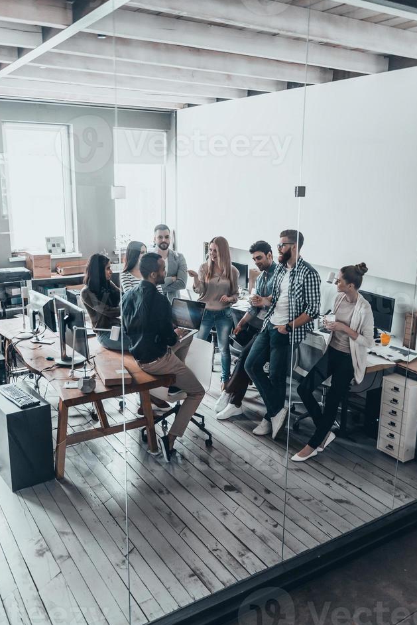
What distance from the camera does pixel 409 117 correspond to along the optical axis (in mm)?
3054

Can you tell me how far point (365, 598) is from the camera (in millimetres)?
2775

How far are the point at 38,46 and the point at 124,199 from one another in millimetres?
823

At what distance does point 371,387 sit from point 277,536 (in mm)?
1064

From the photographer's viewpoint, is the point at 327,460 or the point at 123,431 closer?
the point at 123,431

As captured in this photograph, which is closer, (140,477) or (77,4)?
(77,4)

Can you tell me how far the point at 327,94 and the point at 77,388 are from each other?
2068 millimetres

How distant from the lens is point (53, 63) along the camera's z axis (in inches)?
91.9

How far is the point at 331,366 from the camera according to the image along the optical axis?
3082mm

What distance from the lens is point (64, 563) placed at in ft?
8.38

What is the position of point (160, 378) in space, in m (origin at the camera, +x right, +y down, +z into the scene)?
(-0.23, 0.32, 2.58)

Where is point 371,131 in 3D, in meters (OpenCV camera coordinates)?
(0.88, -0.98, 2.88)

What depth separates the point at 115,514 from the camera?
8.98 feet

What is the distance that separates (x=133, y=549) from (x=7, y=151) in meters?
2.00

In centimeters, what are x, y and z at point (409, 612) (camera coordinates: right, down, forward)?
(102, 152, 270)

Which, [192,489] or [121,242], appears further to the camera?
[192,489]

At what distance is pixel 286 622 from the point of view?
262 cm

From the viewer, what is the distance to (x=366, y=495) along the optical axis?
334cm

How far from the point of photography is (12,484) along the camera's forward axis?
9.30 feet

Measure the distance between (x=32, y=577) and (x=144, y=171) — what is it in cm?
192

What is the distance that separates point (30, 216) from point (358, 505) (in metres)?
2.55
